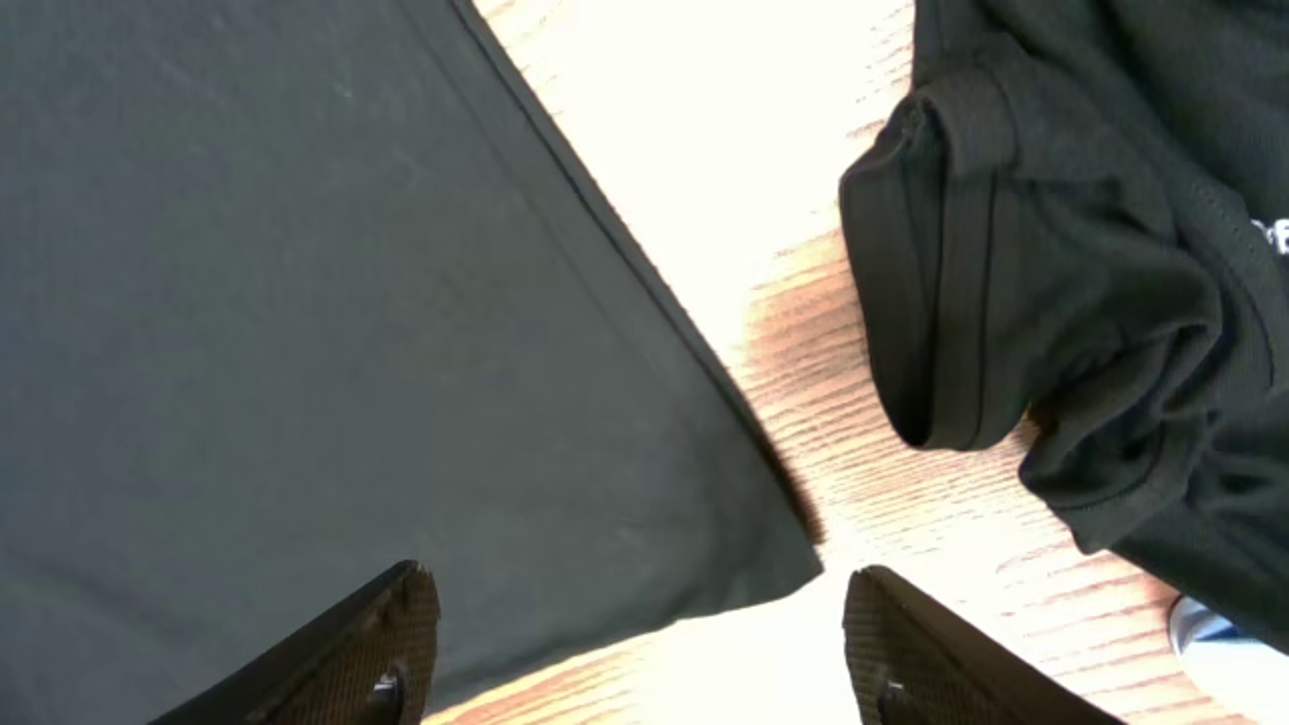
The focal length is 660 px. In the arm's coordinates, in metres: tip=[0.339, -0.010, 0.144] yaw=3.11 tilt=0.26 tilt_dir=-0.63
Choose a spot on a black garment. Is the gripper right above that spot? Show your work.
Black garment: at (1068, 180)
Spot straight below the gripper: (730, 341)
Offset right in the picture ≈ 0.090 m
Offset up in the picture ≈ 0.059 m
Picture right, in the arm's axes = (cos(yaw), sin(yaw)) = (cos(3.11), sin(3.11)) = (-1.000, 0.032)
Picture up, in the arm's axes = (-sin(yaw), cos(yaw)) = (-0.032, -1.000)
Move = offset right × picture right + offset up × picture up = 0.090 × (-1.000, 0.032) + 0.059 × (-0.032, -1.000) = (-0.092, -0.056) m
Goal = tip + move = (0.339, -0.010) + (-0.092, -0.056) = (0.247, -0.066) m
Distance to move = √((-0.092)² + (-0.056)²) = 0.108 m
Lined up (within 0.02 m)? 0.108 ≥ 0.02, so no
